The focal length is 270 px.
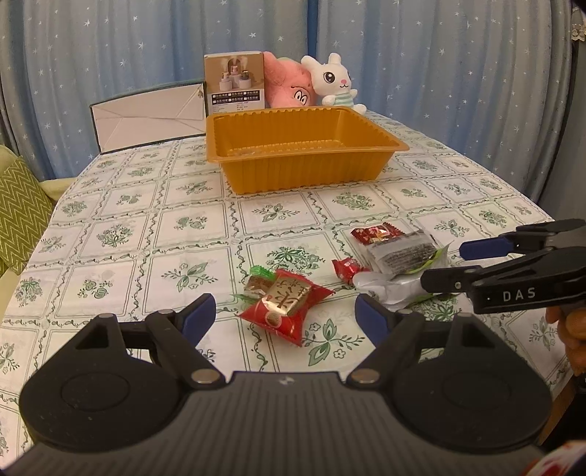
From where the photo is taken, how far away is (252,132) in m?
0.46

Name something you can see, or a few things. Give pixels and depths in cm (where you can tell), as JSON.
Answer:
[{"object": "silver wrapper", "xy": [388, 291], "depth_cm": 19.9}, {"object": "red foil candy", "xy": [377, 233], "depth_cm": 26.0}, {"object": "gold label", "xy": [288, 306], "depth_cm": 17.7}, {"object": "clear seaweed packet", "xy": [403, 255]}, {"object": "white bunny plush", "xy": [335, 86], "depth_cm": 57.0}, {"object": "white box", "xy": [150, 121], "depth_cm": 51.3}]

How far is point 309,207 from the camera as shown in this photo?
32.9cm

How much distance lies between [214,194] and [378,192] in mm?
222

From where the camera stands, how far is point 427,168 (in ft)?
1.44

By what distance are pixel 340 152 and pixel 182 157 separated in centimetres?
29.2

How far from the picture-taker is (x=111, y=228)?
0.29m

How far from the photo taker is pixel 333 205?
33.3cm

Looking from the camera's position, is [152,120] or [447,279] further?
[152,120]

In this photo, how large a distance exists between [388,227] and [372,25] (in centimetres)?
79.7

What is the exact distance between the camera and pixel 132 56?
68.3cm

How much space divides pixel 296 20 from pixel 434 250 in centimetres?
75.1

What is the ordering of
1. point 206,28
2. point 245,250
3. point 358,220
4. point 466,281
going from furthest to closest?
1. point 206,28
2. point 358,220
3. point 245,250
4. point 466,281

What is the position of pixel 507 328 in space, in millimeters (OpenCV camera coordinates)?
(199, 87, 174)

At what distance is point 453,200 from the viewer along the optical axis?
1.148 ft

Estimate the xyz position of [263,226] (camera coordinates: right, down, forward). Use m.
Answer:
(-0.024, -0.005, 0.298)

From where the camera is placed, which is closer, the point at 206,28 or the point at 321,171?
the point at 321,171

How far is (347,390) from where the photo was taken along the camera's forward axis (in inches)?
2.17
